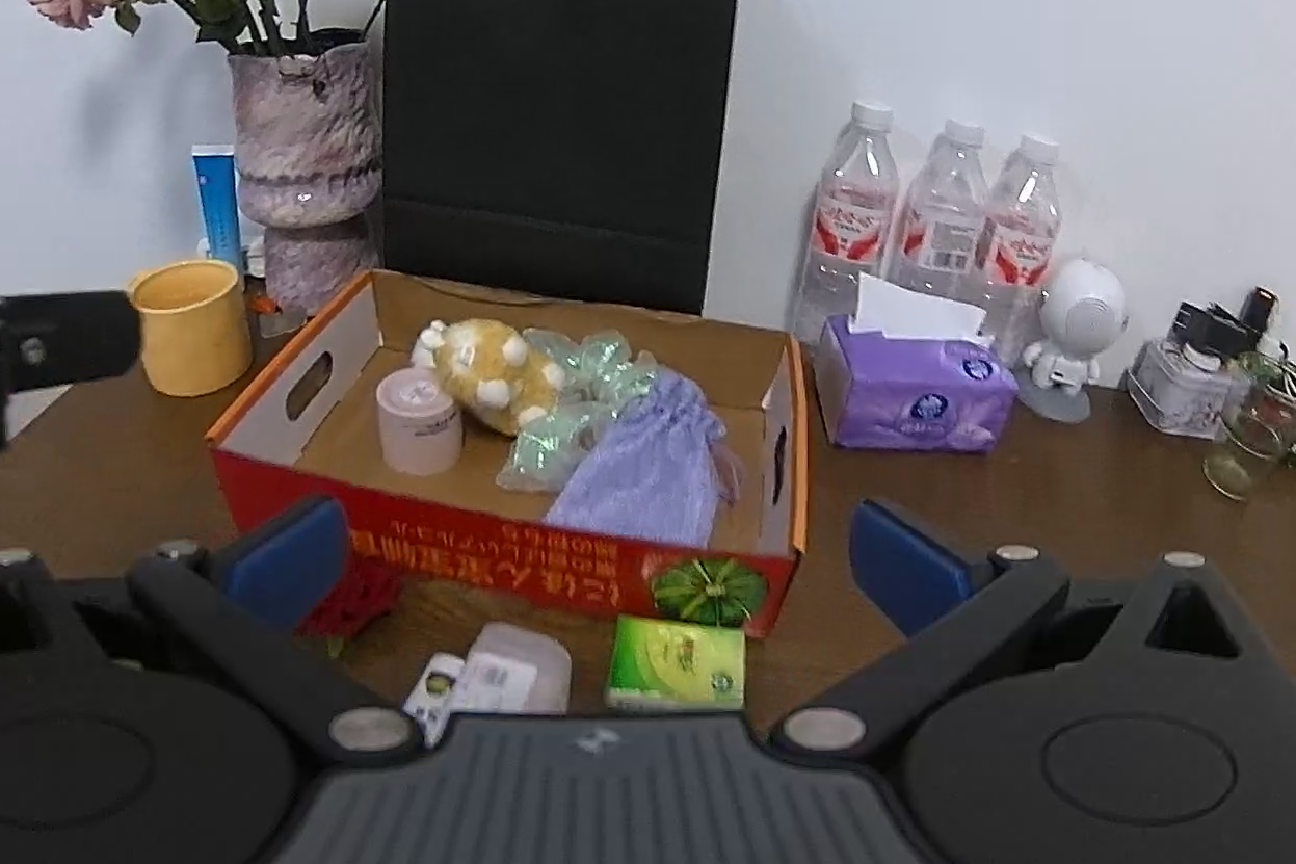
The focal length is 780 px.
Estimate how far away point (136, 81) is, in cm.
71.6
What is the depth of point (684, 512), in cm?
44.4
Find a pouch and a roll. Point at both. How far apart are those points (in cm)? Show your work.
Pouch: pixel (642, 475), depth ~ 46.3 cm
Roll: pixel (419, 423), depth ~ 47.1 cm
Offset in the image plane ~ 14.1 cm
Depth offset = 47.1 - 46.3 = 0.8 cm
Distance = sqrt(offset in the image plane**2 + depth offset**2) = sqrt(14.1**2 + 0.8**2) = 14.1 cm
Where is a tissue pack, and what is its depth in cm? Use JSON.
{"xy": [913, 392], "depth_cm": 51.8}
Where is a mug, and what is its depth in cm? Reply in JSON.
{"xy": [192, 326], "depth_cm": 52.3}
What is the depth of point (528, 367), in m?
0.49
